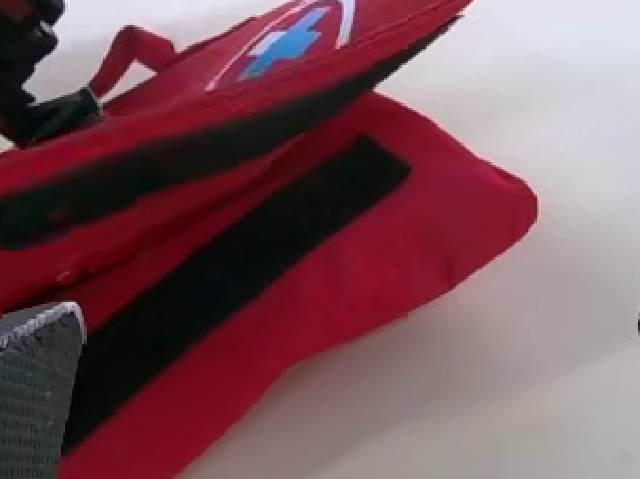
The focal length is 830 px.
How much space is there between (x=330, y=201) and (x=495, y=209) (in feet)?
0.16

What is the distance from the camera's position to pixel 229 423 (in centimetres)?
22.9

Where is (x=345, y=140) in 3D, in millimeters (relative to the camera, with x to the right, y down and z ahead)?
(8, -32, 271)

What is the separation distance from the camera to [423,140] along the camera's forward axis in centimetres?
26.8

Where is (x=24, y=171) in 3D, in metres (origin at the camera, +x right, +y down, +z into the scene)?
(-0.079, -0.018, 0.215)

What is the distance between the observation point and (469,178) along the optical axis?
25.7cm

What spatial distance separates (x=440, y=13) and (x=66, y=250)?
122 mm

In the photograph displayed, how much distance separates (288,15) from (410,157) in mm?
59

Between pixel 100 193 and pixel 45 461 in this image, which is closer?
pixel 45 461

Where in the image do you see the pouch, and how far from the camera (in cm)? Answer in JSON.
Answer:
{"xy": [229, 203], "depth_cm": 25.6}

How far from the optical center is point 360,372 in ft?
0.83

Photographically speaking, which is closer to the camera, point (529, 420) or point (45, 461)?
point (45, 461)

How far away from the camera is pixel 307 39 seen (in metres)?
0.24

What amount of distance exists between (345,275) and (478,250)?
0.134ft

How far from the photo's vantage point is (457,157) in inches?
10.32

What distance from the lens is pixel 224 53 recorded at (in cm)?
27.0

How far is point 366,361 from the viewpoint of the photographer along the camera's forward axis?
25.4 cm
